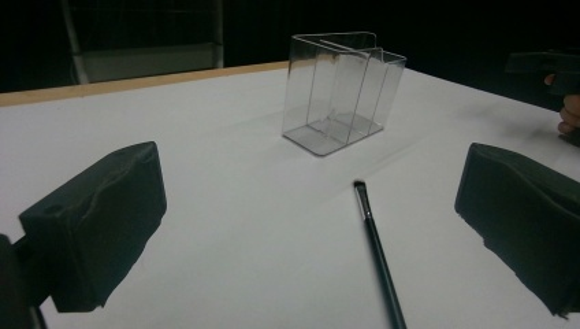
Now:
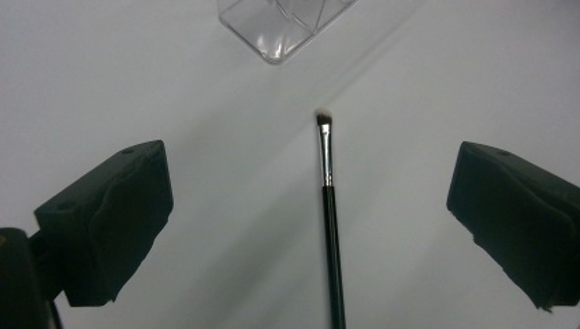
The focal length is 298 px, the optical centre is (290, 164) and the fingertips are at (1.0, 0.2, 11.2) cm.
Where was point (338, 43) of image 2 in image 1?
[364, 151]
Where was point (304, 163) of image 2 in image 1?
[344, 210]
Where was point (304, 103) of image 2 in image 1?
[343, 178]
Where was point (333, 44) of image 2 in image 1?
[360, 152]
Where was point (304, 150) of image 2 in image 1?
[344, 203]
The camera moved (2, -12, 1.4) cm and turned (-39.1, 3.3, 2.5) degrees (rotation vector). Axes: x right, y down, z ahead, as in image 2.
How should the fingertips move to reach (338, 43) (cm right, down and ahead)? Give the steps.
Match in image 1: (364, 151)
Lens distortion: small
With the camera's turn undone = (364, 151) rotated by (39.1, -3.3, -2.5) degrees = (361, -103)
Shift in y = -103 − 43 = -146 px
Pixels from centre = -103 − 164 = -267 px
Depth = (focal length × move down − pixels from centre × move ahead) ÷ shift = (298 × (-12) − (-267) × 1.4) ÷ (-146) = (-3576 − (-373.8)) ÷ (-146) = -3202.2 ÷ (-146) = 21.9 cm
Right of the camera = (x − centre x) × depth ÷ focal length = (338 − 290) × 21.9 ÷ 298 = 3.5 cm
Down from the camera = (y − centre y) × depth ÷ focal length = (43 − 164) × 21.9 ÷ 298 = -8.9 cm
Offset = (right, down, depth) − fingertips = (3.5, -8.9, 21.9) − (1.0, 0.2, 11.2) = (2.5, -9.1, 10.7) cm
If I closed now, would that point be between the fingertips? no
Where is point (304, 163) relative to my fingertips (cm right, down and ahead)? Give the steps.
Match in image 1: (344, 210)
Lens distortion: small
With the camera's turn undone = (344, 210) rotated by (39.1, -3.3, -2.5) degrees = (330, -12)
Shift in y = -12 − 163 = -175 px
Pixels from centre = -12 − 164 = -176 px
Depth = (focal length × move down − pixels from centre × move ahead) ÷ shift = (298 × (-12) − (-176) × 1.4) ÷ (-175) = (-3576 − (-246.4)) ÷ (-175) = -3329.6 ÷ (-175) = 19.0 cm
Right of the camera = (x − centre x) × depth ÷ focal length = (304 − 290) × 19.0 ÷ 298 = 0.9 cm
Down from the camera = (y − centre y) × depth ÷ focal length = (163 − 164) × 19.0 ÷ 298 = -0.1 cm
Offset = (right, down, depth) − fingertips = (0.9, -0.1, 19.0) − (1.0, 0.2, 11.2) = (-0.1, -0.3, 7.8) cm
If I closed now, would that point be between the fingertips? no
